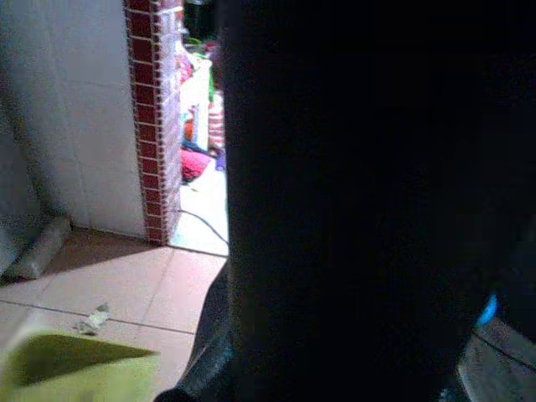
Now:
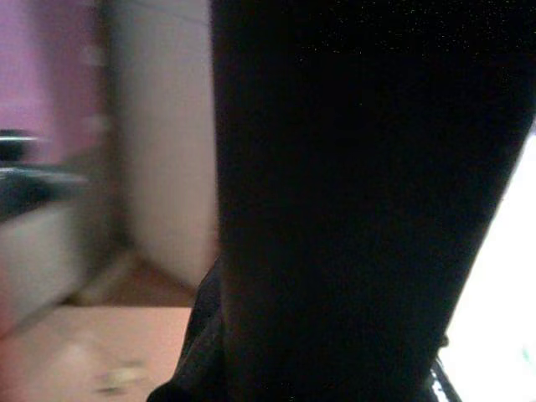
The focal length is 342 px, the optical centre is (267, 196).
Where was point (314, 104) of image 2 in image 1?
out of view
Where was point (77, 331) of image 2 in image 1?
[32, 302]
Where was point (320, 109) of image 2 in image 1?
out of view
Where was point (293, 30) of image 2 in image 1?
out of view
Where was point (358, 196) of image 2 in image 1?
out of view
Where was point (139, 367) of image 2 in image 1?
[108, 309]
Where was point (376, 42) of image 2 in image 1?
out of view
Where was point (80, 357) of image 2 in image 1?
[45, 320]
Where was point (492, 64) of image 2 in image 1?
out of view
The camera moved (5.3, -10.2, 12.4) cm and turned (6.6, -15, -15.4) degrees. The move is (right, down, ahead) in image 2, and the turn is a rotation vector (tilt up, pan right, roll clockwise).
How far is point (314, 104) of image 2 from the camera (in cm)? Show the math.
Same point in image 1: out of view, so can't triangulate
Estimated depth ≈ 5.9 cm
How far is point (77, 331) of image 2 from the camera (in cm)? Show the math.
Same point in image 1: (32, 302)
Lens distortion: small
With the camera's turn undone = (32, 302) rotated by (-6.6, 15, 15.4) degrees = (119, 280)
Disparity in y = 280 - 331 = -51 px
Pixels from centre = 280 - 196 = 84 px
Depth = (focal length × move down - pixels from centre × move ahead) / disparity = (342 × (-10.2) - 84 × 12.4) / (-51) = (-3488.4 - 1041.6) / (-51) = -4530 / (-51) = 88.8 cm
